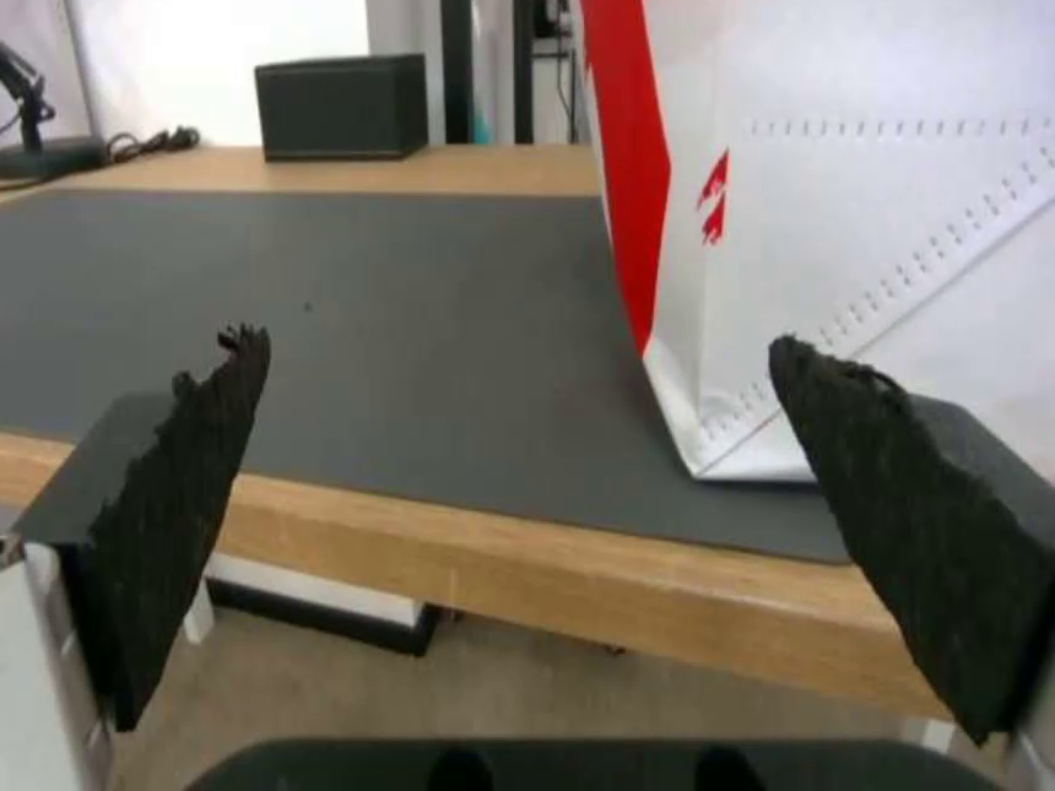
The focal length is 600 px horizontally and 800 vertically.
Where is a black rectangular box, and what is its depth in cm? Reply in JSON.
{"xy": [329, 108], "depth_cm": 78.8}
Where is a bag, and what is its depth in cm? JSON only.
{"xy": [820, 84], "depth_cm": 19.3}
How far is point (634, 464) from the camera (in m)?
0.268
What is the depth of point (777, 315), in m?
0.216
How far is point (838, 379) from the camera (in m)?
0.107
